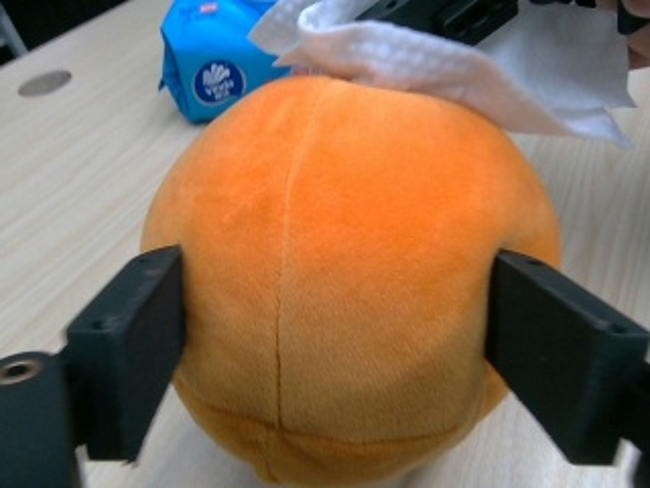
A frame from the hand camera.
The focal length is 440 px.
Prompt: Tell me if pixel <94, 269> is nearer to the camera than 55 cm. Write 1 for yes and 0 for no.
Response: 1

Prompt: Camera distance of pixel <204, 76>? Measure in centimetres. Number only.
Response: 28.5

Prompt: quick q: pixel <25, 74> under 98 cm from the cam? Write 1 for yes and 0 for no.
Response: 1

